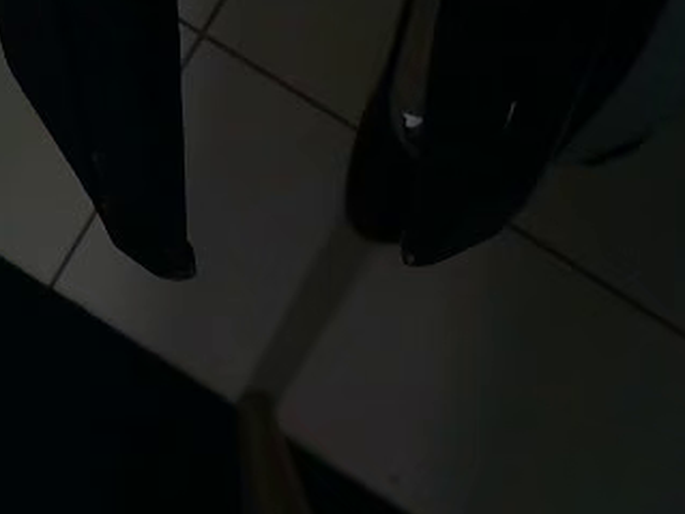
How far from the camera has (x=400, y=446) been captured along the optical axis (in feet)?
2.246

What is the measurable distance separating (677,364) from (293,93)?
365mm

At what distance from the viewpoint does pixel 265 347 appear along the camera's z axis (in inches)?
26.92

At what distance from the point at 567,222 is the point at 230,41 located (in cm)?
29.8

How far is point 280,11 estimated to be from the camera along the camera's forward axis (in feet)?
2.260

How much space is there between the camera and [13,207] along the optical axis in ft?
2.220

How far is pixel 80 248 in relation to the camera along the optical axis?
684 millimetres

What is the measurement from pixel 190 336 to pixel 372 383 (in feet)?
0.500

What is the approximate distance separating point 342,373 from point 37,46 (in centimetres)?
62.0

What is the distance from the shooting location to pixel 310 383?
2.244 feet

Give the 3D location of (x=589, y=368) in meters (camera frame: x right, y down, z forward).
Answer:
(0.191, 0.089, 0.688)

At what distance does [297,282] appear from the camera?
0.685 metres

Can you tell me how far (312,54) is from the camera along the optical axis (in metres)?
0.688

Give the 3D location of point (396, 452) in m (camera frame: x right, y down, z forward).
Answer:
(0.043, 0.158, 0.684)

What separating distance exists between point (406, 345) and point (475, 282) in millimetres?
72

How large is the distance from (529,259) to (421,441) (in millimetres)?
166

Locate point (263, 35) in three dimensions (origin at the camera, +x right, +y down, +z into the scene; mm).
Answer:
(-64, -172, 689)

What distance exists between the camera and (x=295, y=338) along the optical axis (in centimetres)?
68.4
